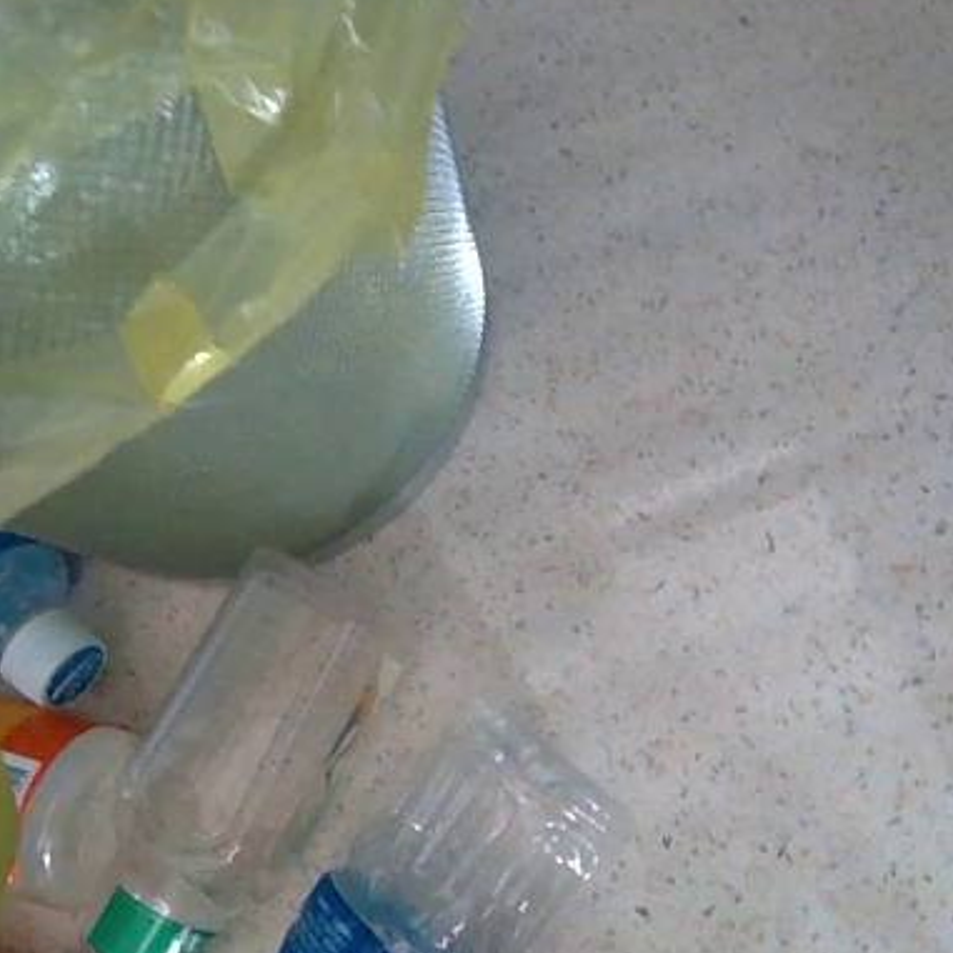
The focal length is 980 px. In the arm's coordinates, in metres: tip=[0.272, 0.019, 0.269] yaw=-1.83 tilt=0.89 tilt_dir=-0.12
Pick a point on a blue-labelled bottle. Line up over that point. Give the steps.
Blue-labelled bottle: pixel (426, 901)
Spot straight below the gripper: (632, 836)
Offset right in the picture ≈ -0.066 m
Offset up in the picture ≈ -0.019 m
Picture right, in the arm's axes = (cos(yaw), sin(yaw)) = (cos(-1.83), sin(-1.83)) = (-0.256, -0.967)
Picture up, in the arm's axes = (-sin(yaw), cos(yaw)) = (0.967, -0.256)
Move = offset right × picture right + offset up × picture up = -0.066 × (-0.256, -0.967) + (-0.019) × (0.967, -0.256) = (-0.001, 0.069) m
Goal = tip + move = (0.272, 0.019) + (-0.001, 0.069) = (0.271, 0.088) m
Distance to move = √((-0.001)² + 0.069²) = 0.069 m
Already lined up (within 0.02 m)? 0.069 ≥ 0.02, so no
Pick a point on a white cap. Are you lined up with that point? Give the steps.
White cap: pixel (53, 659)
Spot straight below the gripper: (632, 836)
Offset right in the picture ≈ -0.193 m
Offset up in the picture ≈ 0.058 m
Picture right, in the arm's axes = (cos(yaw), sin(yaw)) = (cos(-1.83), sin(-1.83)) = (-0.256, -0.967)
Picture up, in the arm's axes = (-sin(yaw), cos(yaw)) = (0.967, -0.256)
Move = offset right × picture right + offset up × picture up = -0.193 × (-0.256, -0.967) + 0.058 × (0.967, -0.256) = (0.105, 0.172) m
Goal = tip + move = (0.272, 0.019) + (0.105, 0.172) = (0.377, 0.191) m
Distance to move = √(0.105² + 0.172²) = 0.202 m
Lined up (within 0.02 m)? 0.202 ≥ 0.02, so no
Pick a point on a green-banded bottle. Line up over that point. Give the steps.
Green-banded bottle: pixel (213, 776)
Spot straight below the gripper: (632, 836)
Offset right in the picture ≈ -0.126 m
Offset up in the picture ≈ 0.017 m
Picture right, in the arm's axes = (cos(yaw), sin(yaw)) = (cos(-1.83), sin(-1.83)) = (-0.256, -0.967)
Picture up, in the arm's axes = (-sin(yaw), cos(yaw)) = (0.967, -0.256)
Move = offset right × picture right + offset up × picture up = -0.126 × (-0.256, -0.967) + 0.017 × (0.967, -0.256) = (0.049, 0.117) m
Goal = tip + move = (0.272, 0.019) + (0.049, 0.117) = (0.321, 0.136) m
Distance to move = √(0.049² + 0.117²) = 0.127 m
Already lined up (within 0.02 m)? 0.127 ≥ 0.02, so no
